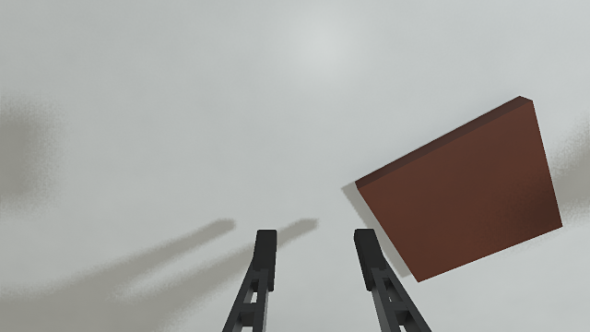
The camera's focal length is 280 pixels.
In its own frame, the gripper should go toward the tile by 8.1 centimetres right and 1.2 centimetres up.
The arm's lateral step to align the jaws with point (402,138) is 4.5 centimetres right.
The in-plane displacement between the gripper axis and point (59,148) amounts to 13.2 centimetres left and 3.4 centimetres up.
